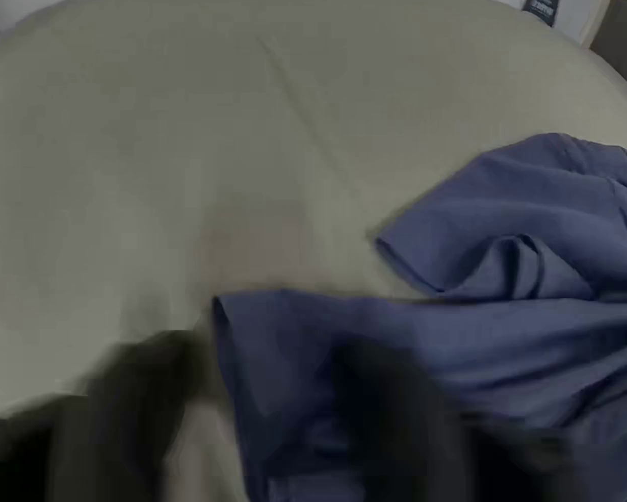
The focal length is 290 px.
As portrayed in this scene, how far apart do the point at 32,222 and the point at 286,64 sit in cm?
22.4

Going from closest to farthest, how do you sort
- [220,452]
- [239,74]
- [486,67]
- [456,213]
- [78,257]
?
[220,452] < [78,257] < [456,213] < [239,74] < [486,67]

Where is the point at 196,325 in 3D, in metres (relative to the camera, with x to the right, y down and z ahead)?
(-0.050, 0.034, 0.116)

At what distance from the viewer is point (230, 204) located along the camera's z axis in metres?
0.141

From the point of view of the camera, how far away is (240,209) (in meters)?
0.140

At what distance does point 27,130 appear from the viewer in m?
0.152

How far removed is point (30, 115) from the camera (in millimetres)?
161

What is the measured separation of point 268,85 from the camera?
7.23 inches

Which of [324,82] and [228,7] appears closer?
[324,82]

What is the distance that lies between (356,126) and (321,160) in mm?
40

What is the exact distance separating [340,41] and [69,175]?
262 millimetres

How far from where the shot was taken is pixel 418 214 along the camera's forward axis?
0.485ft

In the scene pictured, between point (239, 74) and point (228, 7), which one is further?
point (228, 7)

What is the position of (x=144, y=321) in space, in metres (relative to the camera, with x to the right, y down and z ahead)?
(-0.076, 0.034, 0.114)

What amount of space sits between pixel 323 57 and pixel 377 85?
0.056 meters

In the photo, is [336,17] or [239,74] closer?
[239,74]

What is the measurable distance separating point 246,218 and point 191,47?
20.4 centimetres

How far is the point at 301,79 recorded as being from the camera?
0.191 meters

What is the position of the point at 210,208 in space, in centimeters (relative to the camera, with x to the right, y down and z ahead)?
(-5.2, -2.1, 13.8)

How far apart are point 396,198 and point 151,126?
6.39 inches

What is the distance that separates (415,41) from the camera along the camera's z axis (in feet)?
0.816

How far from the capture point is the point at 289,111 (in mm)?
173

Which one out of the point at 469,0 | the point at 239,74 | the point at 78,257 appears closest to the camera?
the point at 78,257
